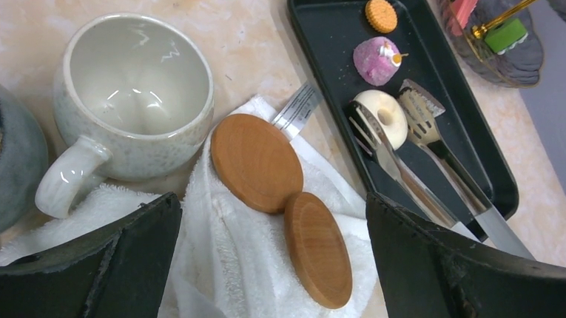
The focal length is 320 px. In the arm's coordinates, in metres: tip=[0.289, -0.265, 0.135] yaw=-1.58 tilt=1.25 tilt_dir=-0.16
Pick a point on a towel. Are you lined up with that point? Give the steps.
Towel: at (228, 262)
Going straight down, the gripper lands at: (233, 218)
Offset right in the image ≈ -0.005 m
Offset up in the image ≈ -0.026 m
Image right, in the arm's axes = (cos(yaw), sin(yaw)) = (cos(-1.58), sin(-1.58)) = (-0.009, -1.000)
Image up, in the arm's axes = (-sin(yaw), cos(yaw)) = (1.000, -0.009)
Move = offset right · image right + offset up · image up = -0.005 · (-0.009, -1.000) + (-0.026) · (1.000, -0.009) = (-0.026, 0.005) m
Goal = tip + move = (0.289, -0.265) + (-0.026, 0.005) = (0.263, -0.260) m
Distance to move = √((-0.026)² + 0.005²) = 0.026 m
Lined up (within 0.02 m)? 0.026 ≥ 0.02, so no
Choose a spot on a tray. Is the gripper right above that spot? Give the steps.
Tray: at (438, 62)
Going straight down, the gripper lands at: (233, 218)
Offset right in the image ≈ 0.306 m
Offset up in the image ≈ 0.247 m
Image right, in the arm's axes = (cos(yaw), sin(yaw)) = (cos(-1.58), sin(-1.58)) = (-0.009, -1.000)
Image up, in the arm's axes = (-sin(yaw), cos(yaw)) = (1.000, -0.009)
Move = offset right · image right + offset up · image up = 0.306 · (-0.009, -1.000) + 0.247 · (1.000, -0.009) = (0.244, -0.308) m
Goal = tip + move = (0.289, -0.265) + (0.244, -0.308) = (0.533, -0.573) m
Distance to move = √(0.244² + (-0.308)²) = 0.393 m
Lined up (within 0.02 m)? 0.393 ≥ 0.02, so no
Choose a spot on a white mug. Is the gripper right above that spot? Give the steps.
White mug: at (131, 91)
Going straight down, the gripper lands at: (233, 218)
Offset right in the image ≈ -0.071 m
Offset up in the image ≈ 0.100 m
Image right, in the arm's axes = (cos(yaw), sin(yaw)) = (cos(-1.58), sin(-1.58)) = (-0.009, -1.000)
Image up, in the arm's axes = (-sin(yaw), cos(yaw)) = (1.000, -0.009)
Move = offset right · image right + offset up · image up = -0.071 · (-0.009, -1.000) + 0.100 · (1.000, -0.009) = (0.101, 0.070) m
Goal = tip + move = (0.289, -0.265) + (0.101, 0.070) = (0.390, -0.195) m
Distance to move = √(0.101² + 0.070²) = 0.123 m
Lined up (within 0.02 m)? 0.123 ≥ 0.02, so no
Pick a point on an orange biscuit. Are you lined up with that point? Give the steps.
Orange biscuit: at (382, 14)
Going straight down, the gripper lands at: (233, 218)
Offset right in the image ≈ 0.200 m
Offset up in the image ≈ 0.282 m
Image right, in the arm's axes = (cos(yaw), sin(yaw)) = (cos(-1.58), sin(-1.58)) = (-0.009, -1.000)
Image up, in the arm's axes = (-sin(yaw), cos(yaw)) = (1.000, -0.009)
Move = offset right · image right + offset up · image up = 0.200 · (-0.009, -1.000) + 0.282 · (1.000, -0.009) = (0.280, -0.203) m
Goal = tip + move = (0.289, -0.265) + (0.280, -0.203) = (0.569, -0.468) m
Distance to move = √(0.280² + (-0.203)²) = 0.346 m
Lined up (within 0.02 m)? 0.346 ≥ 0.02, so no
